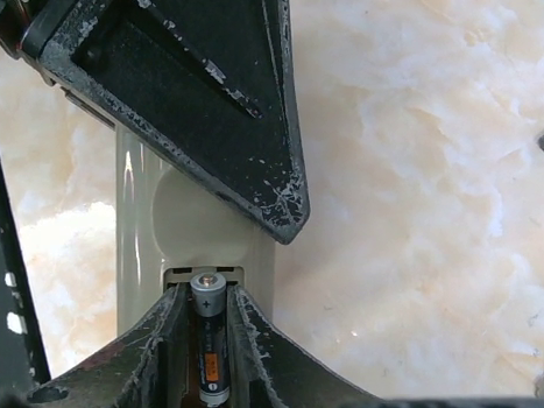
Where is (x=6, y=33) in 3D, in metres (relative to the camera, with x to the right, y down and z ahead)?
(-0.063, -0.040, 0.115)

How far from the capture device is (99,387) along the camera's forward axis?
0.07 m

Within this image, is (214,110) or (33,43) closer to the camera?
(33,43)

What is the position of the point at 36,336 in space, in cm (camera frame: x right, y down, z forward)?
(-9.2, 5.2, 18.6)

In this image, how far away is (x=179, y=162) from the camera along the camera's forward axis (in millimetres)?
125

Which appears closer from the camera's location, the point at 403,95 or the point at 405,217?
the point at 405,217

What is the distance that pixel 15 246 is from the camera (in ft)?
0.65

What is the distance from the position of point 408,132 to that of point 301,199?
0.10 m

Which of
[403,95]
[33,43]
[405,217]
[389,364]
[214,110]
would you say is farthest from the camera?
[403,95]

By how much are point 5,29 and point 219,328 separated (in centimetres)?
9.4

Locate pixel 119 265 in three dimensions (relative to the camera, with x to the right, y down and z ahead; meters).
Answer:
(-0.045, 0.018, 0.144)

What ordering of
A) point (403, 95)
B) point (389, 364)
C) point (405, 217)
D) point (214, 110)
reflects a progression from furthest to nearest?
point (403, 95), point (405, 217), point (389, 364), point (214, 110)

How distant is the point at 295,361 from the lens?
92 millimetres

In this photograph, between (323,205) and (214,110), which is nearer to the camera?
(214,110)

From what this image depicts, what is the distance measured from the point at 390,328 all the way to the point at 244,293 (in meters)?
0.08

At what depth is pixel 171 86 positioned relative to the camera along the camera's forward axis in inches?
4.88

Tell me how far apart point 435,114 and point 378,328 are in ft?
0.31

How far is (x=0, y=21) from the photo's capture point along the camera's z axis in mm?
109

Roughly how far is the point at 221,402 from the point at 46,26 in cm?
10.5

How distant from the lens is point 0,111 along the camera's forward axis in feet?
0.73

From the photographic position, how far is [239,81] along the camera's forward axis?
0.428 feet

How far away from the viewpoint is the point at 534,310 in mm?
196

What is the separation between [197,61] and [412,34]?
0.15 meters
